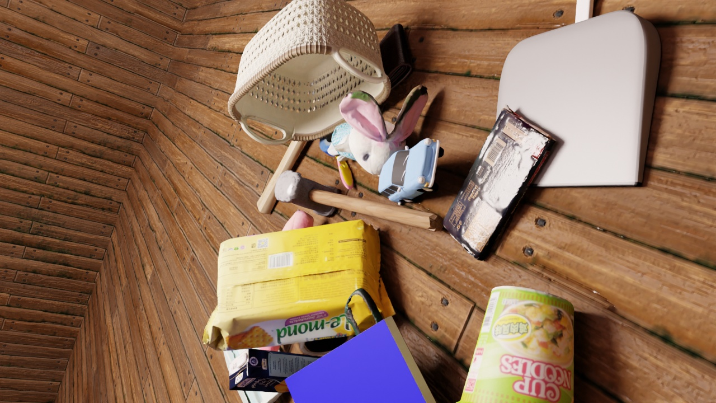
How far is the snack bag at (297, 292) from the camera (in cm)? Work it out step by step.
Endpoints: (201, 340), (394, 311)
Actual span ~ 25.9 cm
Apparent span = sqrt((394 - 201)**2 + (340 - 311)**2) = 195 px
Focal length ~ 510 px
Distance from the camera = focal length * actual span / apparent span = 510 * 25.9 / 195 = 67.7 cm
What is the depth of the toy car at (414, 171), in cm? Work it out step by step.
Endpoints: (378, 183), (443, 154)
Actual span ~ 8.8 cm
Apparent span = sqrt((443 - 378)**2 + (183 - 154)**2) = 71 px
Distance from the camera = focal length * actual span / apparent span = 510 * 8.8 / 71 = 63.2 cm
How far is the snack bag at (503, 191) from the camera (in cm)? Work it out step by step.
Endpoints: (531, 122), (458, 242)
Actual span ~ 15.0 cm
Apparent span = sqrt((531 - 458)**2 + (242 - 122)**2) = 140 px
Distance from the camera = focal length * actual span / apparent span = 510 * 15.0 / 140 = 54.6 cm
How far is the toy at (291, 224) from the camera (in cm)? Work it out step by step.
Endpoints: (302, 210), (263, 349)
Actual span ~ 23.1 cm
Apparent span = sqrt((302 - 263)**2 + (349 - 210)**2) = 144 px
Distance from the camera = focal length * actual span / apparent span = 510 * 23.1 / 144 = 81.8 cm
